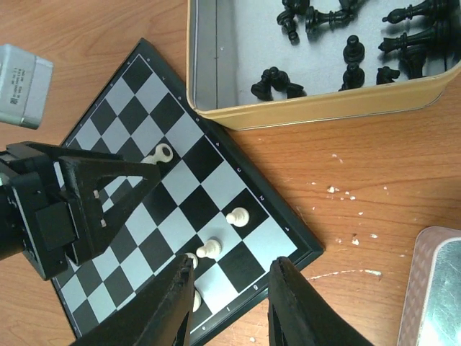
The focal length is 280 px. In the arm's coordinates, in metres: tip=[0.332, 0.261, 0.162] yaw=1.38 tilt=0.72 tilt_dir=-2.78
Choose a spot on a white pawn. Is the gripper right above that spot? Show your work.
White pawn: at (239, 218)
Spot straight below the gripper: (310, 230)
Error right in the picture ≈ -0.054 m
Error up in the picture ≈ 0.010 m
Picture right, in the arm's axes = (cos(yaw), sin(yaw)) = (cos(1.38), sin(1.38)) = (0.190, 0.982)
Picture up, in the arm's axes = (-sin(yaw), cos(yaw)) = (-0.982, 0.190)
Move = error right × picture right + error up × picture up = -0.054 × (0.190, 0.982) + 0.010 × (-0.982, 0.190) = (-0.020, -0.051) m
Goal = tip + move = (0.332, 0.261) + (-0.020, -0.051) = (0.312, 0.210) m
Distance to move = √((-0.020)² + (-0.051)²) = 0.055 m
Lined up (within 0.02 m)? 0.055 ≥ 0.02, so no
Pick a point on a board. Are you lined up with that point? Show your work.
Board: at (141, 111)
Spot straight below the gripper: (310, 230)
Error right in the picture ≈ -0.166 m
Error up in the picture ≈ 0.119 m
Picture right, in the arm's axes = (cos(yaw), sin(yaw)) = (cos(1.38), sin(1.38)) = (0.190, 0.982)
Picture up, in the arm's axes = (-sin(yaw), cos(yaw)) = (-0.982, 0.190)
Move = error right × picture right + error up × picture up = -0.166 × (0.190, 0.982) + 0.119 × (-0.982, 0.190) = (-0.148, -0.140) m
Goal = tip + move = (0.332, 0.261) + (-0.148, -0.140) = (0.184, 0.121) m
Distance to move = √((-0.148)² + (-0.140)²) = 0.204 m
Lined up (within 0.02 m)? 0.204 ≥ 0.02, so no
